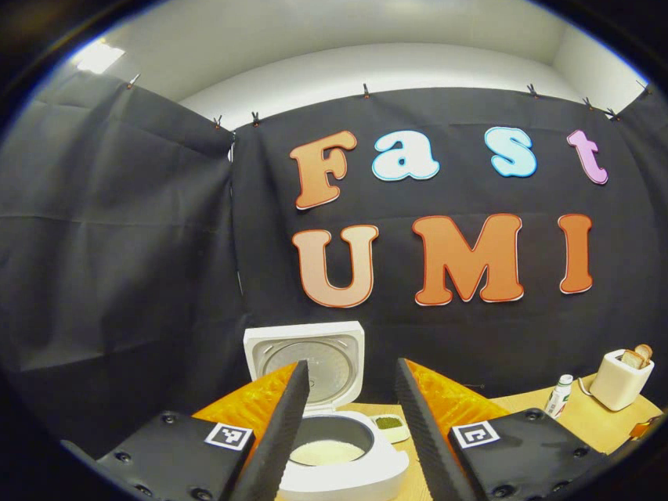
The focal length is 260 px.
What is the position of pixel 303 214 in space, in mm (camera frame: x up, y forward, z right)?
(162, 965, -120)

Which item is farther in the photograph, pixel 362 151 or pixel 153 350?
pixel 362 151

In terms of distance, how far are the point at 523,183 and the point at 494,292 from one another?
42.6 centimetres

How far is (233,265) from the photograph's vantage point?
40.38 inches

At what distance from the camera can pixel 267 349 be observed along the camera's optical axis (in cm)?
43.8

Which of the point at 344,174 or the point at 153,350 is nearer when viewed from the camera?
the point at 153,350

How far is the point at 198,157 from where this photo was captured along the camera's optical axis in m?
0.920

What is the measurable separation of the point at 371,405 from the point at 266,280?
2.300 feet

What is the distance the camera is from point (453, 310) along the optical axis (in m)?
0.698

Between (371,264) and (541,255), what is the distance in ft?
1.897

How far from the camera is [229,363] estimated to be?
0.839 metres

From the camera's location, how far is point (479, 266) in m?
0.672

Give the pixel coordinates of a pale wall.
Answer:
(348, 63)

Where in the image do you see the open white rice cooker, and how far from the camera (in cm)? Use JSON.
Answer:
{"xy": [336, 448], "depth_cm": 41.4}

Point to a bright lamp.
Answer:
(98,55)

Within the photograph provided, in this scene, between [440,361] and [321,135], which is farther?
[321,135]

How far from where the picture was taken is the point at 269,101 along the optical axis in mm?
1170

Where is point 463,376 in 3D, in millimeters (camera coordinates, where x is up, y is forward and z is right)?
(-475, 651, 429)

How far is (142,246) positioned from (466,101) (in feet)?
4.214

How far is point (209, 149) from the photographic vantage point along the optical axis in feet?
3.251
